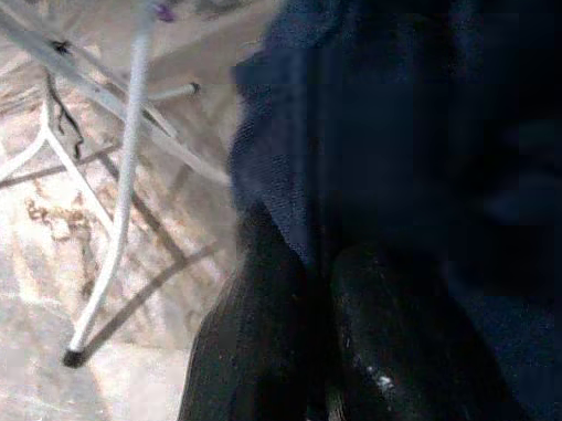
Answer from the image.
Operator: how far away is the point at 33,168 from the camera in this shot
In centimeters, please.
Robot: 105.8 cm
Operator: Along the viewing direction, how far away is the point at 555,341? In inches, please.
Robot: 3.3 in
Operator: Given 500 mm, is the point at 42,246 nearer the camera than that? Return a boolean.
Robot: False
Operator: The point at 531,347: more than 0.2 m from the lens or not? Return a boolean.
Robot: False
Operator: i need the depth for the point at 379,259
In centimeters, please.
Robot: 7.3 cm
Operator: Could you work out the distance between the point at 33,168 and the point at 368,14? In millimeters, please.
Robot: 1148 mm
